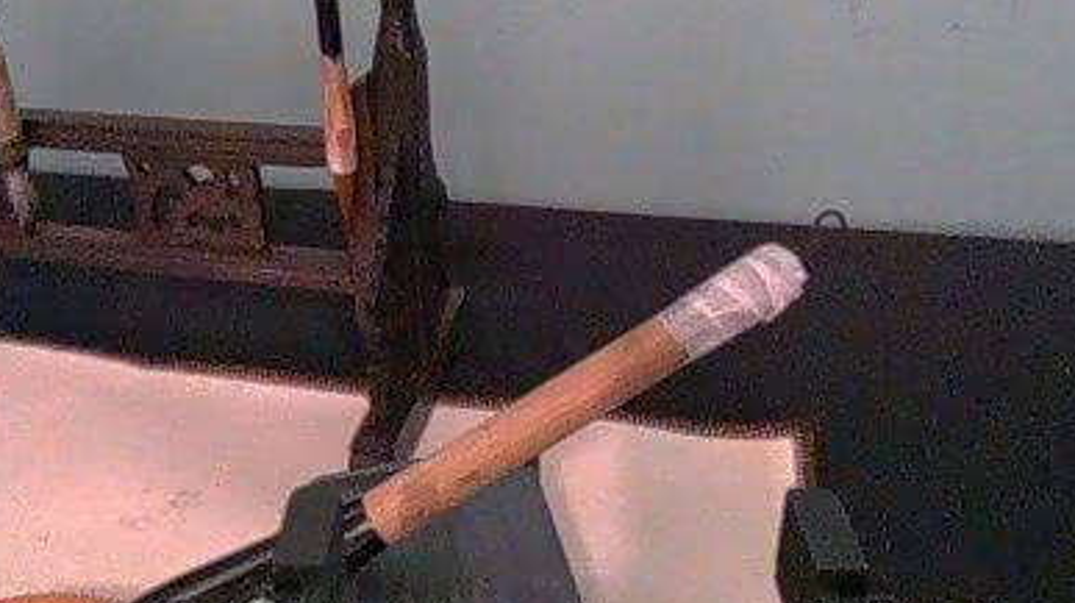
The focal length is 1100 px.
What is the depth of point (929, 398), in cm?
38.5
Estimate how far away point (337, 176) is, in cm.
33.9
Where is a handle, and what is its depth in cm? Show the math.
Pixel: (756, 287)
Opposite edges: (375, 526), (799, 261)
Apparent size = √((799 - 375)² + (526 - 261)²) = 500 px
Physical size ≈ 11.2 cm
Distance from the camera = focal length × physical size / apparent size = 1100 × 11.2 / 500 = 24.6 cm
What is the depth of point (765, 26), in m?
0.470
